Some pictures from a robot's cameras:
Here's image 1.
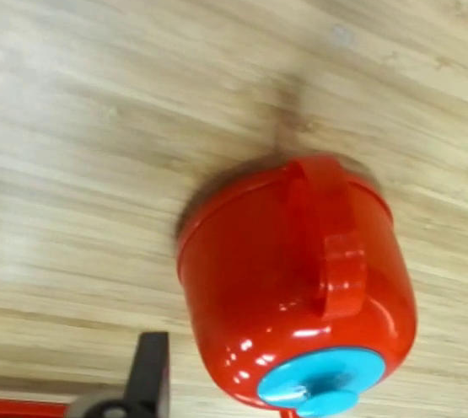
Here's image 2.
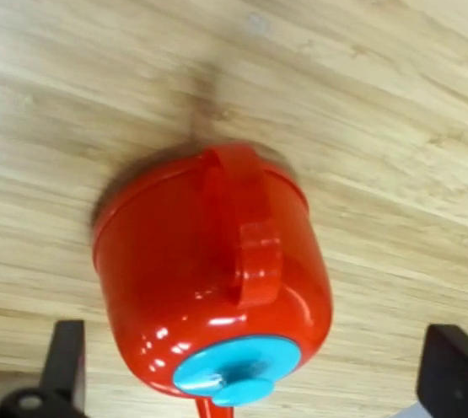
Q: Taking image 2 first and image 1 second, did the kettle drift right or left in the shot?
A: right
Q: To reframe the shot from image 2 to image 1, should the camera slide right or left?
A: left
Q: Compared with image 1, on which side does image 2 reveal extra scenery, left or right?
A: right
